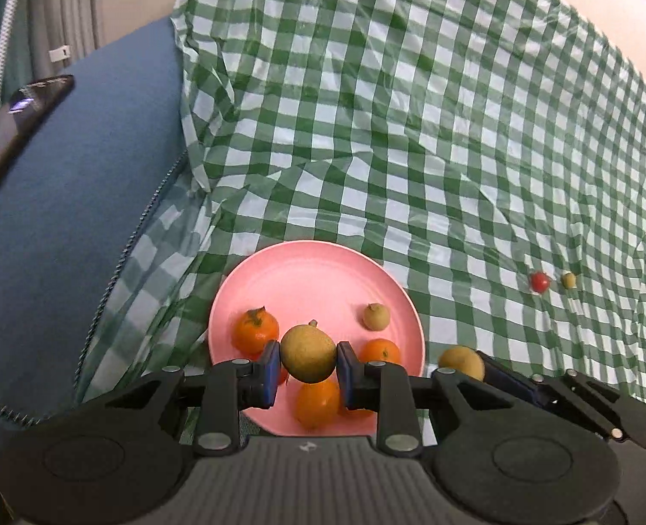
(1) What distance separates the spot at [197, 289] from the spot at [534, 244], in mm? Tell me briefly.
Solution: About 519 mm, straight-line.
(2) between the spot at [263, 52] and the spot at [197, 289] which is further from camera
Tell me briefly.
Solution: Probably the spot at [263, 52].
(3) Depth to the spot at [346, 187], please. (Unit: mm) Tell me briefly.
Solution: I'd estimate 424 mm.
